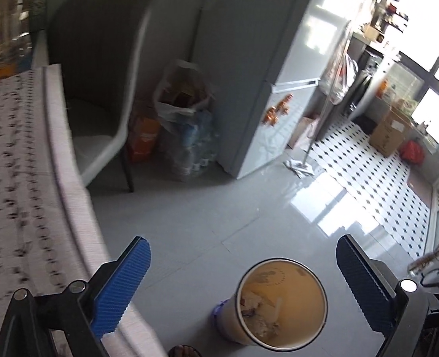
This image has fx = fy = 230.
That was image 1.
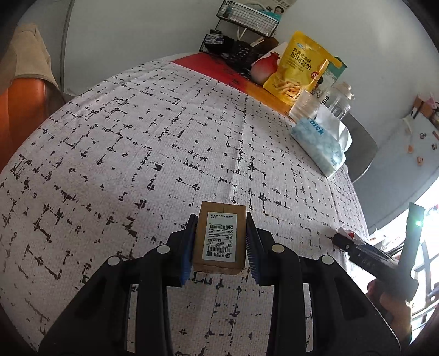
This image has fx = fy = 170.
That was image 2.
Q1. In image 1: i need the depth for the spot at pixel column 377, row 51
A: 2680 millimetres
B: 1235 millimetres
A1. B

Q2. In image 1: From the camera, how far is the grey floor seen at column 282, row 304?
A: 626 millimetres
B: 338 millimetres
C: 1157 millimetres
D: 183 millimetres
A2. A

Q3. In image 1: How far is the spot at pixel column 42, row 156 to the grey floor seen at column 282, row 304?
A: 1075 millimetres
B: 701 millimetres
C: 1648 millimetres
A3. B

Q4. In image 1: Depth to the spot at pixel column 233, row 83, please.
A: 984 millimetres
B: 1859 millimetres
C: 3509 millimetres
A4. A

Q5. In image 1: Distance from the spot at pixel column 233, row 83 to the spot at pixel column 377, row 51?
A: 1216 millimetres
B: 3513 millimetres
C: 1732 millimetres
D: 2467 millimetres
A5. A

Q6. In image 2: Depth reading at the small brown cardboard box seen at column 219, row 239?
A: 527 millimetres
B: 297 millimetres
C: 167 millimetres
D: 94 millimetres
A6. D

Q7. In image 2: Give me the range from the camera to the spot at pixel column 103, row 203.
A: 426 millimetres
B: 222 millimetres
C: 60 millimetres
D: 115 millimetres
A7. D

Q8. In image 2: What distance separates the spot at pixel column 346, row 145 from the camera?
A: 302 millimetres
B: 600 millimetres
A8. A

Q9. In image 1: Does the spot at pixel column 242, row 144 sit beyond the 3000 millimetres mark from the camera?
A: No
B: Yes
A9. A

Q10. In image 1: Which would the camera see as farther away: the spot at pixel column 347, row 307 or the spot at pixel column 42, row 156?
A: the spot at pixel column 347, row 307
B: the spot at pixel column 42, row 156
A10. A

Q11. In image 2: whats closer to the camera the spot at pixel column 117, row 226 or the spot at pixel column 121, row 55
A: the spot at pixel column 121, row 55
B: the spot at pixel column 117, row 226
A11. B

